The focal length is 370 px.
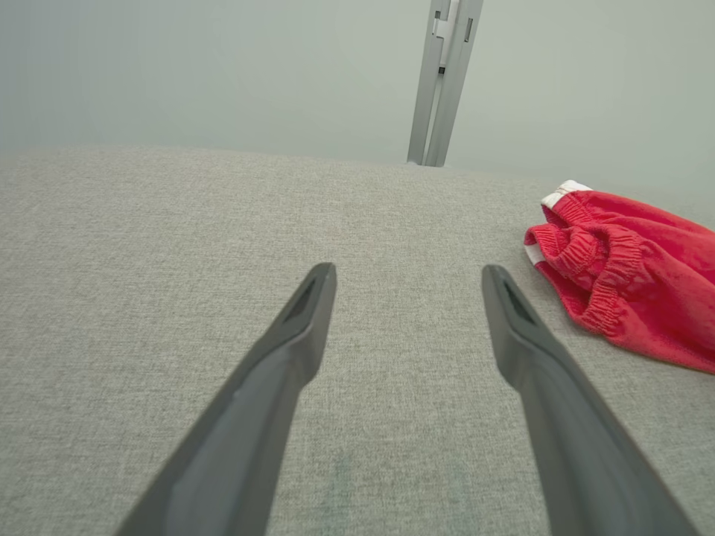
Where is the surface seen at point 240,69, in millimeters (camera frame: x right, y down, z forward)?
(-194, -335, 619)

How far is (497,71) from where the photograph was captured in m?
0.608

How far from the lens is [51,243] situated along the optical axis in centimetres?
25.9

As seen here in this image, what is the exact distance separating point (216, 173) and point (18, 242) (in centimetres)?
15.4

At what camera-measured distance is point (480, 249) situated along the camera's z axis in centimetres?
27.7

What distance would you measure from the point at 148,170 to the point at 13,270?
0.489 feet

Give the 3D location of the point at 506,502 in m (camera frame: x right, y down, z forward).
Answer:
(0.065, 0.102, 0.152)

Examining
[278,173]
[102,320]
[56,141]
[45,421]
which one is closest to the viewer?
[45,421]

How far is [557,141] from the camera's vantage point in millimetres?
688

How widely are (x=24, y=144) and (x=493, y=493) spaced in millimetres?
917

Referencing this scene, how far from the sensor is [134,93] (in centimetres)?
64.3

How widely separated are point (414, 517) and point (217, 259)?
18.9 centimetres

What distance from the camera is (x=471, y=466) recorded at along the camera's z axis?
162mm

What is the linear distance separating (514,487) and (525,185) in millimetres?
328

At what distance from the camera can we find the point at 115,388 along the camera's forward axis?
0.596ft

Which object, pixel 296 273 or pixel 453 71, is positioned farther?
pixel 453 71

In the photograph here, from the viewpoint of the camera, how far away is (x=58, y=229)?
0.271 metres

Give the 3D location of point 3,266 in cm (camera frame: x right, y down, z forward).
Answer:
(-21.9, -0.1, 24.0)

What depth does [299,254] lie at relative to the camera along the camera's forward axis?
259mm

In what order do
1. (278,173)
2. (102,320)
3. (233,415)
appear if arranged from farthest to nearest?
(278,173) → (102,320) → (233,415)

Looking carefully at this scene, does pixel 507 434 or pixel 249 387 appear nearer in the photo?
pixel 249 387

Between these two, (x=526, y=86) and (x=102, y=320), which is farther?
(x=526, y=86)

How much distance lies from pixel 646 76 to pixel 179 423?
875 millimetres
